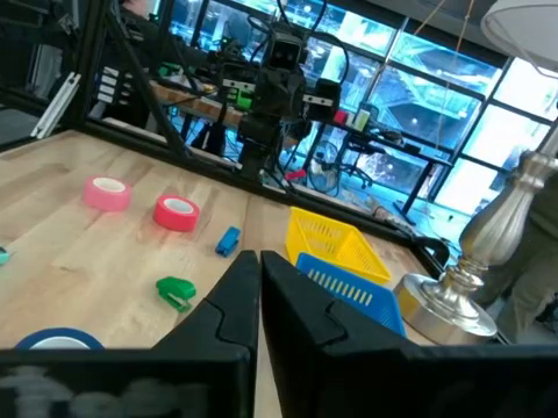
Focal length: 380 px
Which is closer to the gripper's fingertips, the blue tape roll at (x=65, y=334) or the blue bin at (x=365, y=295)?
blue tape roll
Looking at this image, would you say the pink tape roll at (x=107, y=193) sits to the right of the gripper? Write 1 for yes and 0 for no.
0
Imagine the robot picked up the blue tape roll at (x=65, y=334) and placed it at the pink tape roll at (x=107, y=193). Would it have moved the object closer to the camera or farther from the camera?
farther
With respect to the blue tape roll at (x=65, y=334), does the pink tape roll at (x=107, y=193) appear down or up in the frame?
up
